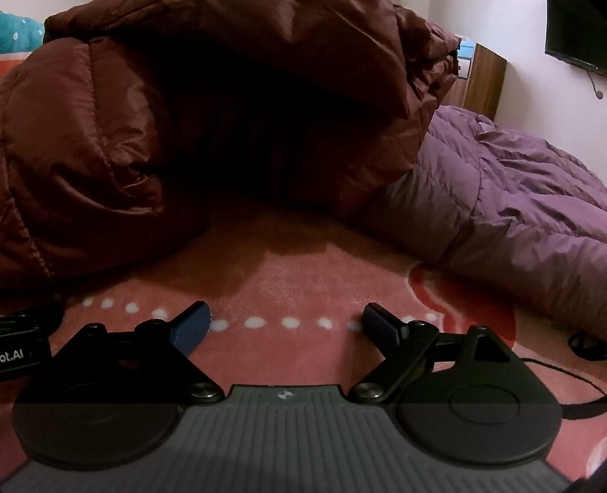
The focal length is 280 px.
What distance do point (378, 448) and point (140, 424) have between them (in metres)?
0.047

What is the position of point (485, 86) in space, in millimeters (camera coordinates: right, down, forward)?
(958, -875, 1064)

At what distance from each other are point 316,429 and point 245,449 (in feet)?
0.047

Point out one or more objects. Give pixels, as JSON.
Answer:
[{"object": "pink bedspread", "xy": [304, 273]}, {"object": "purple quilted coat", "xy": [512, 190]}]

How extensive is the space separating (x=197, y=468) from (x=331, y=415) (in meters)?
0.029

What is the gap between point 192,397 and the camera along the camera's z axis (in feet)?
0.182

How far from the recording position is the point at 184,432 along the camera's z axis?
0.044 meters

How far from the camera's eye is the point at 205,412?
0.051 meters

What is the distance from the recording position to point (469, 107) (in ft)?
3.828

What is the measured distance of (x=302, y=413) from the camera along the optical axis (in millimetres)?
52

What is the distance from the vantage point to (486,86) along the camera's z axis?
3.478 ft

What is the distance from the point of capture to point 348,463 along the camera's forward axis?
0.040 meters

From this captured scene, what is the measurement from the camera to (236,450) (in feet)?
0.136

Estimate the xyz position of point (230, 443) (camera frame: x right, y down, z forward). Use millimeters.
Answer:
(-14, 36, 43)
